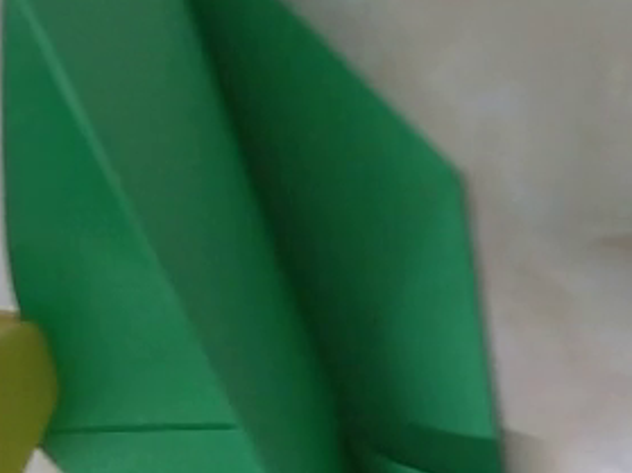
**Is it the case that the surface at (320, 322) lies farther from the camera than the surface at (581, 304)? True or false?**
true

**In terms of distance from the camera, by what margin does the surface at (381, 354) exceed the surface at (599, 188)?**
roughly 3.3 centimeters

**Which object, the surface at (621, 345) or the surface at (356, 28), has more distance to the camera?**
the surface at (356, 28)

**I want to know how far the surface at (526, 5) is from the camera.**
roughly 12.3 centimeters

